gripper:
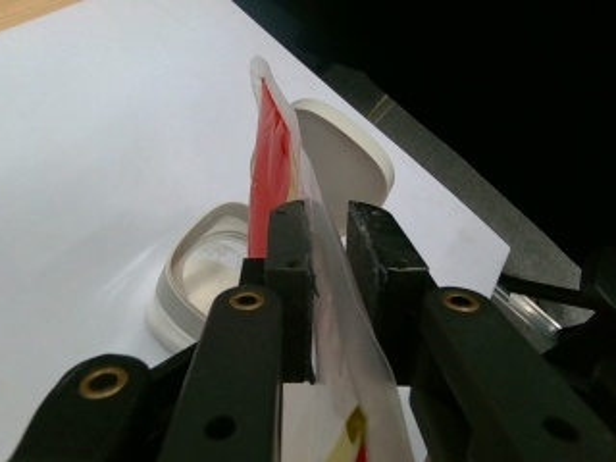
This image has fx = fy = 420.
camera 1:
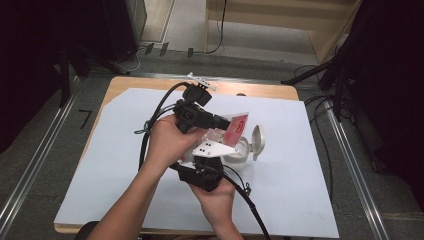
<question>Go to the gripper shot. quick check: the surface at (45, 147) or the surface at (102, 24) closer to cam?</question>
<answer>The surface at (45, 147) sits closer.</answer>
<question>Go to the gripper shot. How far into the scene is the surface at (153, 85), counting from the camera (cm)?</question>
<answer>The depth is 38.4 centimeters.</answer>
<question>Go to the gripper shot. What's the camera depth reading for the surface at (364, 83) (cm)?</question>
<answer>Somewhere near 138.3 centimeters.</answer>
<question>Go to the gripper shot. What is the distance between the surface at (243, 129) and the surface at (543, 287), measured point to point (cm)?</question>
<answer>My estimate is 126.0 centimeters.</answer>
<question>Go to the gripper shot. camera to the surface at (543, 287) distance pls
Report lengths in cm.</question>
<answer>Depth: 134.0 centimeters.</answer>
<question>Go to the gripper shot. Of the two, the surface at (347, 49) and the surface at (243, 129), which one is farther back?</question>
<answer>That's the surface at (347, 49).</answer>
